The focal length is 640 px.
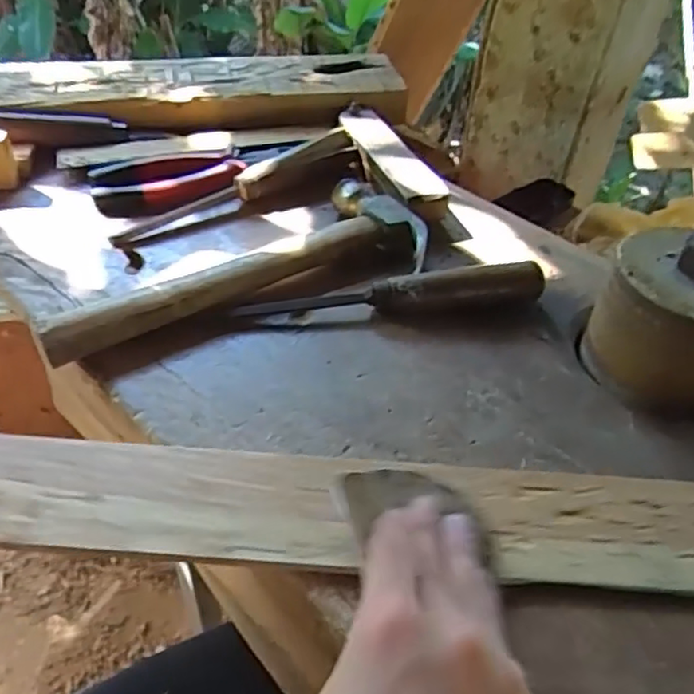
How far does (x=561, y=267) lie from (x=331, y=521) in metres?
0.30

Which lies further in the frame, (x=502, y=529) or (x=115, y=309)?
(x=115, y=309)

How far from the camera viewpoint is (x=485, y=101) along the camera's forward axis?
806 millimetres

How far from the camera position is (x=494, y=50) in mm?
759

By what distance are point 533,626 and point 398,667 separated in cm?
10.9

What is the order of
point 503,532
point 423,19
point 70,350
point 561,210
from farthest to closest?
1. point 423,19
2. point 561,210
3. point 70,350
4. point 503,532

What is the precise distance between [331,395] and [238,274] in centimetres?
11.1

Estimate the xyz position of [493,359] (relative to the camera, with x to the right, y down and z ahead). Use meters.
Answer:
(0.097, 0.008, 0.422)

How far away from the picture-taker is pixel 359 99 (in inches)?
25.56

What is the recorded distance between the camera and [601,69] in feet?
2.19

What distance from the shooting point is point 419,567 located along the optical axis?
0.27 metres

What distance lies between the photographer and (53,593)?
1065 mm

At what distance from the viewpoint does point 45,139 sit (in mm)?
582

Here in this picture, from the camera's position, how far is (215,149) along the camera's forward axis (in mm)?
595

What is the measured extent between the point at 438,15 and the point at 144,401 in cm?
78.2

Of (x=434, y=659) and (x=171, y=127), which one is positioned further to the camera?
(x=171, y=127)

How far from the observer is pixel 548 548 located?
1.032ft

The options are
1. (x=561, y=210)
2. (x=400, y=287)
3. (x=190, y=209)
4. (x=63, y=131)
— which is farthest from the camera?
(x=561, y=210)

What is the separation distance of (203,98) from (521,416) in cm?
44.8

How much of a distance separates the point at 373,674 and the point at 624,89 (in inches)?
29.18

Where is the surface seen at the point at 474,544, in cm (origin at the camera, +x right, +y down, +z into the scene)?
(6.1, 9.4, 30.5)

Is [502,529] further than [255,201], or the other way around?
[255,201]

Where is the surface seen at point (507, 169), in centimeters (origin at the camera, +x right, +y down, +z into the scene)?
(20.6, -22.8, 82.0)
